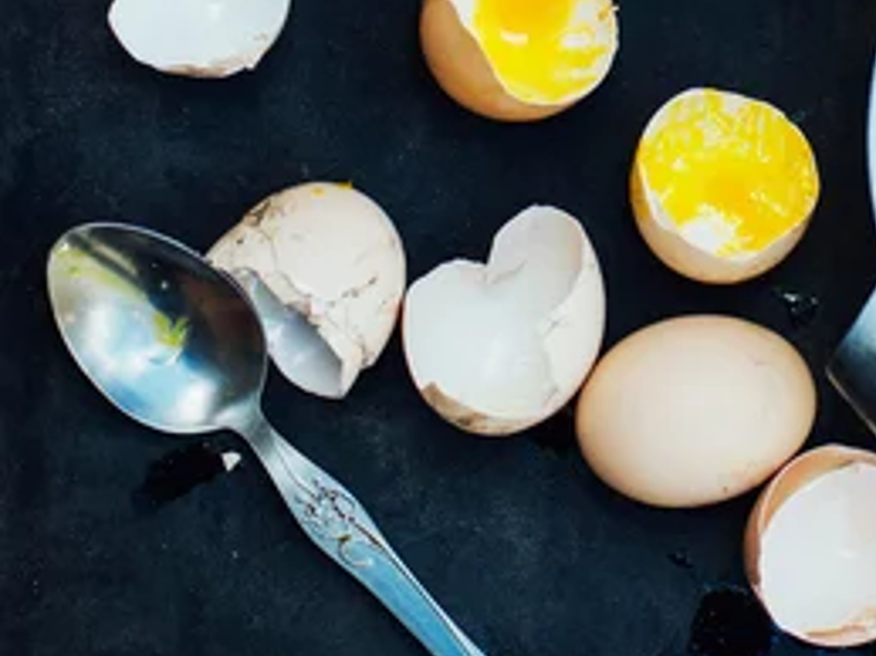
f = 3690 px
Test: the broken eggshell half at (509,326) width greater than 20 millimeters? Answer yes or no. yes
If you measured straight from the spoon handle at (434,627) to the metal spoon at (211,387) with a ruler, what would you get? 75 millimeters
